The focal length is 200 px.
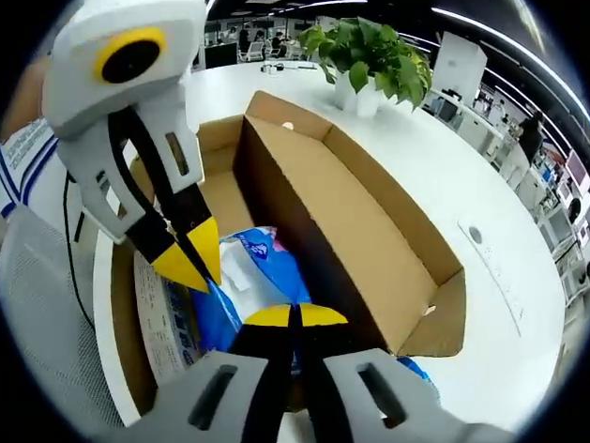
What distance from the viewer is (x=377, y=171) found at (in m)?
0.25

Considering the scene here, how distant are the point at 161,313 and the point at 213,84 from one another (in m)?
0.91

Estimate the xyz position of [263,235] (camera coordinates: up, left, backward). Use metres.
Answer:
(-0.011, 0.026, -0.162)

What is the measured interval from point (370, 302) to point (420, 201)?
0.871 feet

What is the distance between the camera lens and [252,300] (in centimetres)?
13.3

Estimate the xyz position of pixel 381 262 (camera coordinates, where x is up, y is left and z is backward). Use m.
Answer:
(-0.032, -0.067, -0.141)

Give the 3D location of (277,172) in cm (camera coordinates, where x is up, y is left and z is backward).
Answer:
(4.3, 1.6, -17.0)

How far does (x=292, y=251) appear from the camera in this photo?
0.17m

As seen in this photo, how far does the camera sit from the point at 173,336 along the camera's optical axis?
9.7 cm

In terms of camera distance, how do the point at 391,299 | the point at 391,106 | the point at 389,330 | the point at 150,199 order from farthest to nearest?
the point at 391,106, the point at 150,199, the point at 391,299, the point at 389,330

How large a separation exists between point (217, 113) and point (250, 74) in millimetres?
575

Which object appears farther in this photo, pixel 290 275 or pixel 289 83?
pixel 289 83

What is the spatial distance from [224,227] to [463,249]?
0.36 meters

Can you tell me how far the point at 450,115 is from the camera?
8.750ft

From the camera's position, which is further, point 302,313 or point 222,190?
point 222,190

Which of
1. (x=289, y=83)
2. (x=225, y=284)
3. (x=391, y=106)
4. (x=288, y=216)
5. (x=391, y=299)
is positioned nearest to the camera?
(x=391, y=299)

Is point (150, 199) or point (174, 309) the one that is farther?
point (150, 199)

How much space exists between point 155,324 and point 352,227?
167 mm

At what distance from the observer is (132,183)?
7.5cm

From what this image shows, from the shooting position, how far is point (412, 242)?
0.685 feet

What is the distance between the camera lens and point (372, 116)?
496mm

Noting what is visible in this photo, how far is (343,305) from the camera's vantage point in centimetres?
11.6

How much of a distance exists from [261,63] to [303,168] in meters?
1.44
